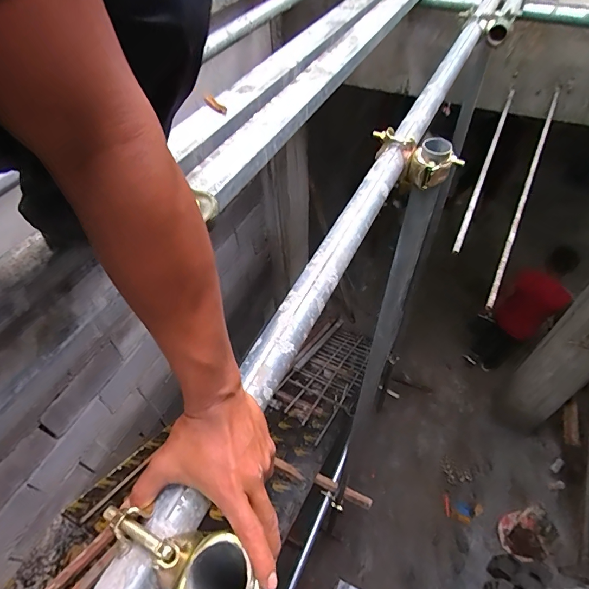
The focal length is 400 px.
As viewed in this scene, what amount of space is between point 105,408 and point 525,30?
2836mm

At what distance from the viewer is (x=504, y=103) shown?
2.15m

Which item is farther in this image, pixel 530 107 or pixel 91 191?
pixel 530 107

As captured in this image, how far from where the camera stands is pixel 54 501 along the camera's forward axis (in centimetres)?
197.4

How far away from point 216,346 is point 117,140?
0.558 ft

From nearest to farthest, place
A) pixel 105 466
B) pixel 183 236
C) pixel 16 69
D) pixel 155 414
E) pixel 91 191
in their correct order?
pixel 16 69, pixel 91 191, pixel 183 236, pixel 105 466, pixel 155 414

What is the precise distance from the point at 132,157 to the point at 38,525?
237.4 centimetres

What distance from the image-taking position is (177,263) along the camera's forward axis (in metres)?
0.26

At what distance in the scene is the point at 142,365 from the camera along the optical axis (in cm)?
236.9

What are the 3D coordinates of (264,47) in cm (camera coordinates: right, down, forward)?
(-18.1, -151.5, 243.3)

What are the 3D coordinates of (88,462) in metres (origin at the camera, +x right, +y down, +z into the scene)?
(-1.113, 0.908, 2.145)

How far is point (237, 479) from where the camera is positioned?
326 millimetres

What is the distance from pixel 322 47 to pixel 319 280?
39.16 inches

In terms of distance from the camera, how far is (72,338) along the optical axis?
0.49m

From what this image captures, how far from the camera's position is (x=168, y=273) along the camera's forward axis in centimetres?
26.6

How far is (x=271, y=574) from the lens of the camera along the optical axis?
30.6cm

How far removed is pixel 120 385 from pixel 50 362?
1.95 meters

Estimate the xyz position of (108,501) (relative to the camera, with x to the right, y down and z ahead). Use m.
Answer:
(-1.040, 1.162, 2.222)

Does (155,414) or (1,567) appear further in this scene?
(155,414)

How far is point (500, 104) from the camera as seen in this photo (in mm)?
2102

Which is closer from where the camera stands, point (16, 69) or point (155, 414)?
point (16, 69)

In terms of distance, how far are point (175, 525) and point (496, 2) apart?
231.2 cm

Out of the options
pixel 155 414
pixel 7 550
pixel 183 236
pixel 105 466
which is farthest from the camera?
pixel 155 414
